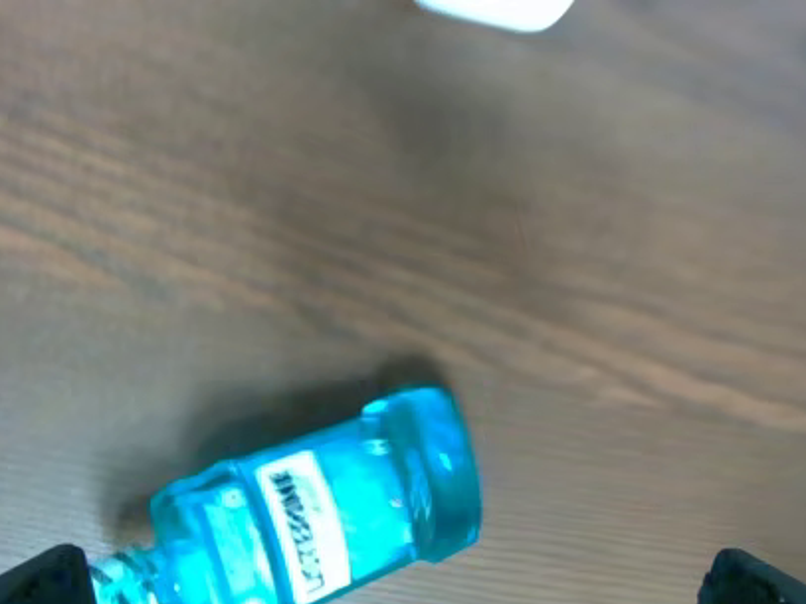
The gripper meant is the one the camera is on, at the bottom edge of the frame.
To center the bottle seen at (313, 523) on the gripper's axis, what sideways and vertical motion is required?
To center the bottle seen at (313, 523) on the tool axis, the gripper moves 3.1 centimetres left and 10.2 centimetres down.

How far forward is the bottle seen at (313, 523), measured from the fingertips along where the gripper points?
13.2 centimetres in the pointing direction.

